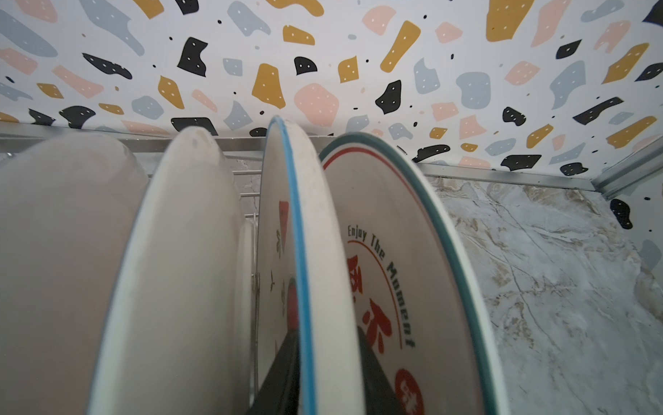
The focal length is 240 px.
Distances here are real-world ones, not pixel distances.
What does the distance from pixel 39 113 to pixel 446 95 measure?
1.752 ft

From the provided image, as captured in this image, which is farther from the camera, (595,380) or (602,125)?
(602,125)

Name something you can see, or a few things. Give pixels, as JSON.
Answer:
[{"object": "green-rimmed plate", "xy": [396, 228]}]

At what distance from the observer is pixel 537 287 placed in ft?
0.98

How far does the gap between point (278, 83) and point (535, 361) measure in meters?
0.40

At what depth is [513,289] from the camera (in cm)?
29.1

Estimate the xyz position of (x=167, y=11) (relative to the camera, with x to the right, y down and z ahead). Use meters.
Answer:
(-0.158, -0.177, 0.226)

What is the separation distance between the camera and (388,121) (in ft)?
1.09

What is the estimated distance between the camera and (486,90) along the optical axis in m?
0.30

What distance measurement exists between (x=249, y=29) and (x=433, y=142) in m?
0.28

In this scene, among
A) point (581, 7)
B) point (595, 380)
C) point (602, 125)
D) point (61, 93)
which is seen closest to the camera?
point (581, 7)

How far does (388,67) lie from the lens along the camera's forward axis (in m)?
0.27

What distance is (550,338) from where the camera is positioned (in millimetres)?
271

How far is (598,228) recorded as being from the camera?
357 millimetres

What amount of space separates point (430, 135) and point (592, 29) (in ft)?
0.57

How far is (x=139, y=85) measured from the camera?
286 millimetres

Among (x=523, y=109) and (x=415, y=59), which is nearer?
(x=415, y=59)

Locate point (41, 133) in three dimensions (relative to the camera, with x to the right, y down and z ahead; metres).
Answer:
(-0.390, -0.094, 0.313)
